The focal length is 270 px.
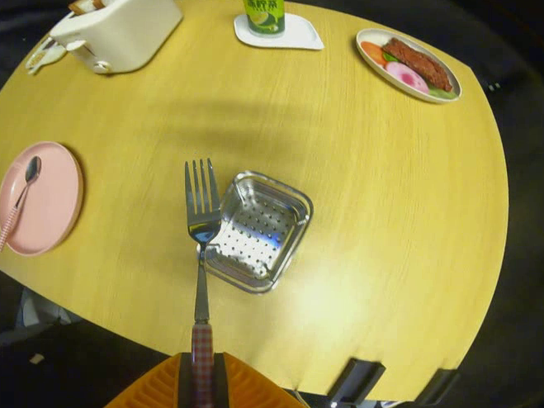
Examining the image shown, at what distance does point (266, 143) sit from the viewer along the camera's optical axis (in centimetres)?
33.4

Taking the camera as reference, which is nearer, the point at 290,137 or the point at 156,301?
the point at 156,301

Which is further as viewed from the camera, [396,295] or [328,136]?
[328,136]

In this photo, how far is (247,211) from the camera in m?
0.298

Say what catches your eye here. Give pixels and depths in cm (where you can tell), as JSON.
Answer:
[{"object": "pink plate", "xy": [40, 198], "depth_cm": 31.5}, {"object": "wire cutlery holder", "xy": [259, 230]}, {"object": "white coaster", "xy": [301, 35]}, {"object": "table", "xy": [371, 214], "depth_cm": 31.7}, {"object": "toaster", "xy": [121, 25]}, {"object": "fork", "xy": [201, 214]}]

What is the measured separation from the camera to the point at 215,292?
293mm

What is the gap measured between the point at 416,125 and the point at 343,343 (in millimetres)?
356

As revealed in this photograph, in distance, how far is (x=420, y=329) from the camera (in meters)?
0.290

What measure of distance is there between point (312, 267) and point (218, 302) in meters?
0.120

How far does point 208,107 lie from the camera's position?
34.8 cm

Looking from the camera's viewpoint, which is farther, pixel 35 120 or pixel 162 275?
pixel 35 120

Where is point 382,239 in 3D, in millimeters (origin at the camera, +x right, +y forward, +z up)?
(137, 312, -43)

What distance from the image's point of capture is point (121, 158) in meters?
0.332

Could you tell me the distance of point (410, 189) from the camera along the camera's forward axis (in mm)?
326

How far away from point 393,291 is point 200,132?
335 mm

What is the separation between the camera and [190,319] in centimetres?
28.7

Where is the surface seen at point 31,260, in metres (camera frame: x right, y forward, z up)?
(-0.376, 0.295, -0.087)

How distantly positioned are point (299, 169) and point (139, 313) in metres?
0.287
